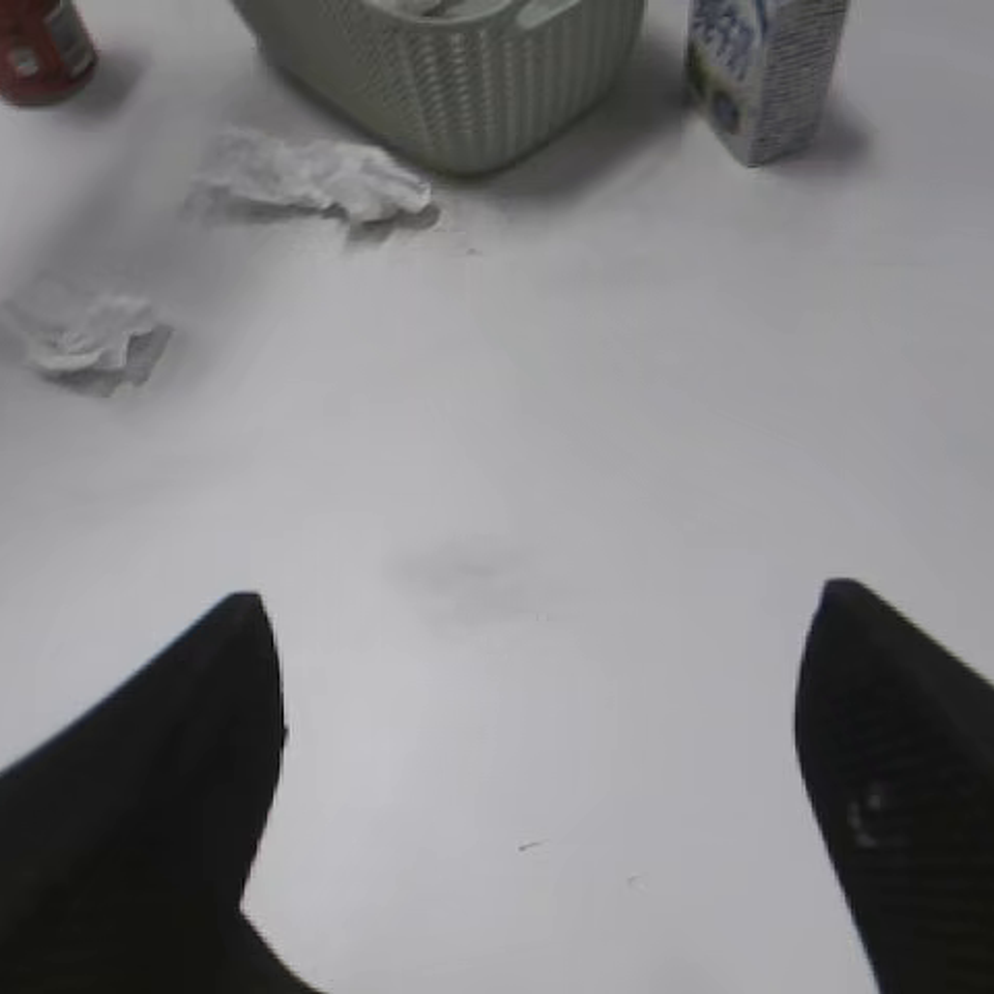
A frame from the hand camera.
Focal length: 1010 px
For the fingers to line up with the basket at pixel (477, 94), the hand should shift 0.02 meters to the left.
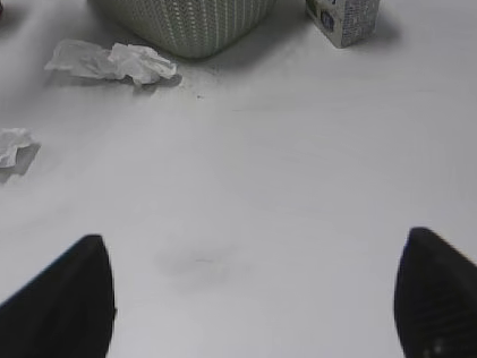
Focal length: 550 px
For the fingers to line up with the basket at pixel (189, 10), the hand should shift 0.05 meters to the left.
